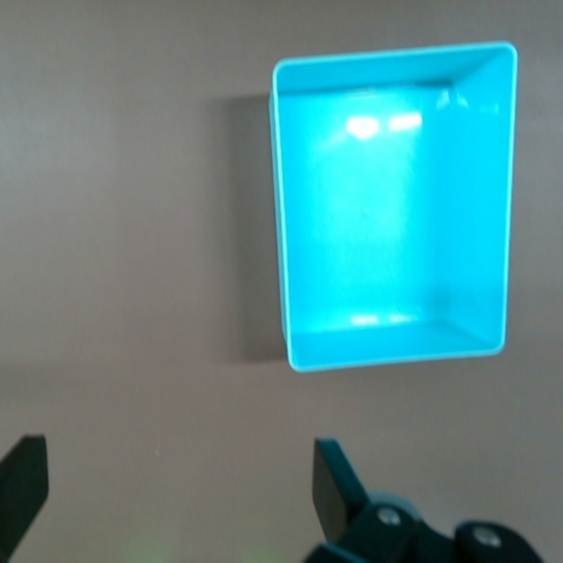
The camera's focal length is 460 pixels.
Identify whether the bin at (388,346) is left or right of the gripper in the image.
Confirmed: right.

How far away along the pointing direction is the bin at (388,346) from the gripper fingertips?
It's 14.3 in.

